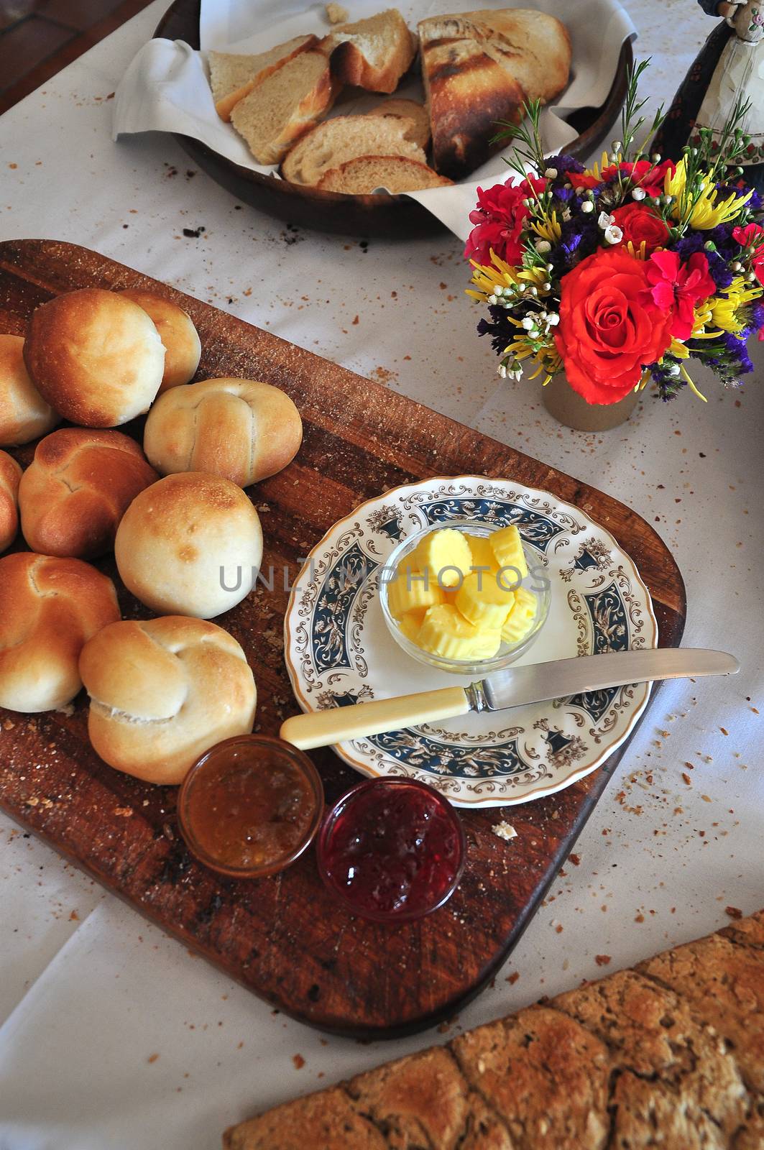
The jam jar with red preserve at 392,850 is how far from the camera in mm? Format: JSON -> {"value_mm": 474}
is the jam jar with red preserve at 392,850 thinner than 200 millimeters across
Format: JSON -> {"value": true}
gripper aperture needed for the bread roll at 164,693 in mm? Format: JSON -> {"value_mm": 74}
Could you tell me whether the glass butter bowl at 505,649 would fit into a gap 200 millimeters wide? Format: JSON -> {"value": true}
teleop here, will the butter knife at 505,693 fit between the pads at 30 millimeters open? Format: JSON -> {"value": true}
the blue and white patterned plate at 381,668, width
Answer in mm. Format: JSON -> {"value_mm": 177}
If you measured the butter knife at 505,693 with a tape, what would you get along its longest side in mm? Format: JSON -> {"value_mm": 208}
